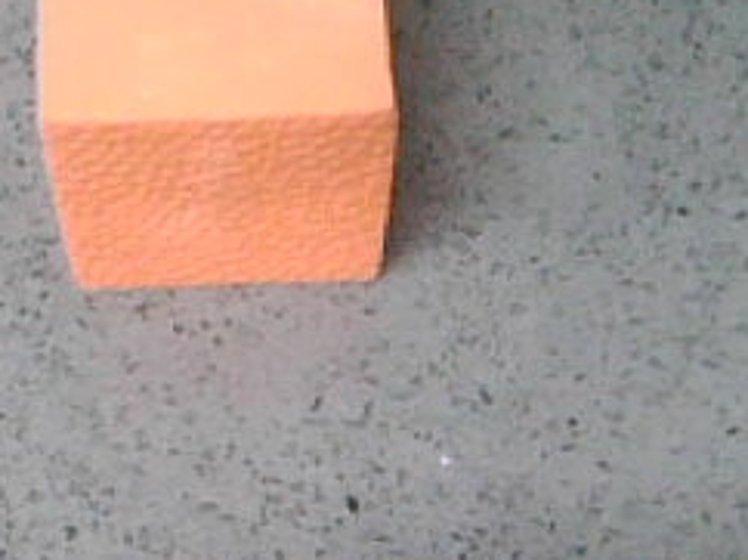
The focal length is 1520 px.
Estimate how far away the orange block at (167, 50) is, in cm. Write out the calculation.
Physical span: about 5.7 cm
Edges: (41, 56), (387, 42)
Apparent span = sqrt((387 - 41)^2 + (56 - 42)^2) = 346 px
Distance from the camera = focal length * physical span / apparent span = 1520 * 5.7 / 346 = 25.0 cm
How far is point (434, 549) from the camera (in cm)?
27.8
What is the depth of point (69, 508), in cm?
28.4
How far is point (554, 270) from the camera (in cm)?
29.9
